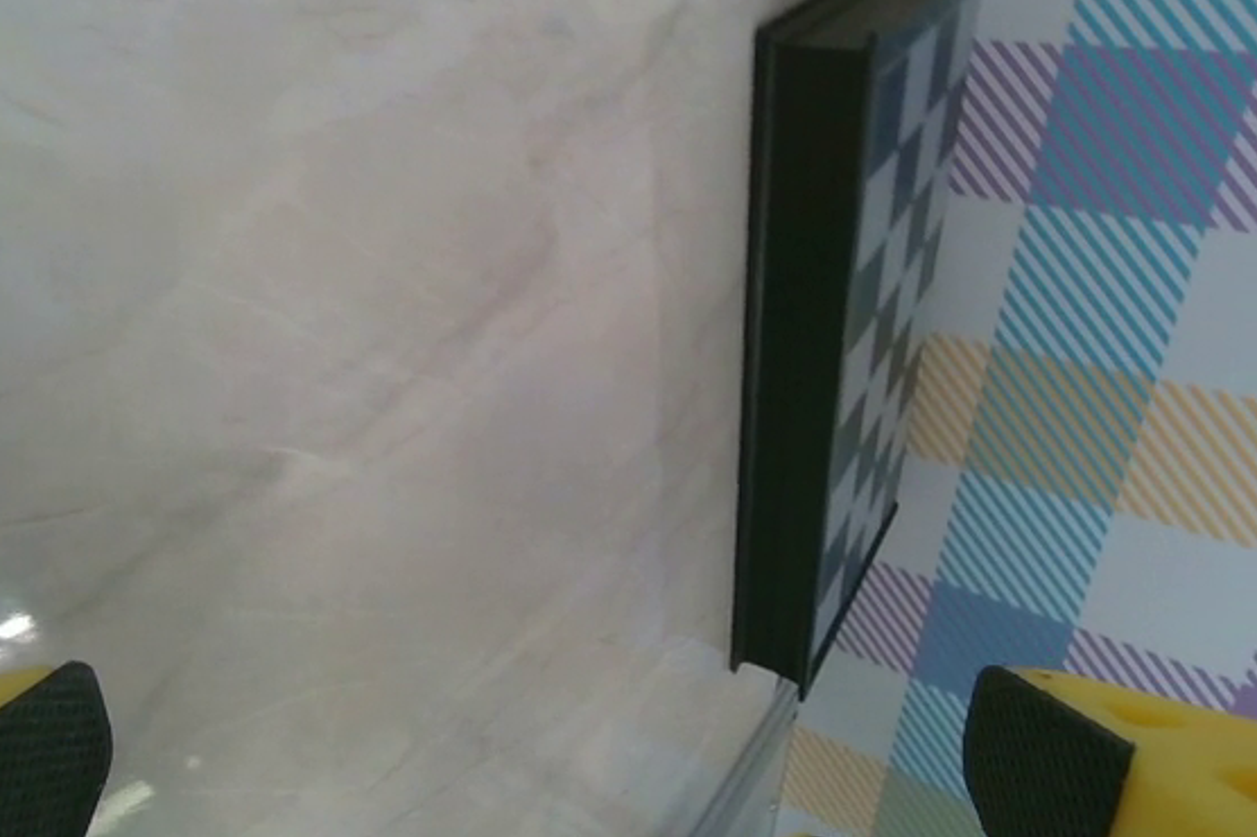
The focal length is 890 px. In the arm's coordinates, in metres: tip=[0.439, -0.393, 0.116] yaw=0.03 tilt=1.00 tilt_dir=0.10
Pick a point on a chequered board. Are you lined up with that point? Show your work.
Chequered board: pixel (835, 308)
Where the gripper would land if it went straight down: (47, 485)
Offset right in the picture ≈ 0.296 m
Offset up in the picture ≈ -0.046 m (as if seen from straight overhead; perspective puts the point's pixel above the landing spot)
Picture right, in the arm's axes = (cos(yaw), sin(yaw)) = (cos(0.03), sin(0.03)) = (1.000, 0.030)
Picture up, in the arm's axes = (-sin(yaw), cos(yaw)) = (-0.030, 1.000)
Move = offset right × picture right + offset up × picture up = 0.296 × (1.000, 0.030) + (-0.046) × (-0.030, 1.000) = (0.297, -0.037) m
Target = tip + move = (0.439, -0.393) + (0.297, -0.037) = (0.736, -0.430) m
Length of the move = √(0.297² + (-0.037)²) = 0.299 m
Lined up (within 0.02 m)? 0.299 ≥ 0.02, so no
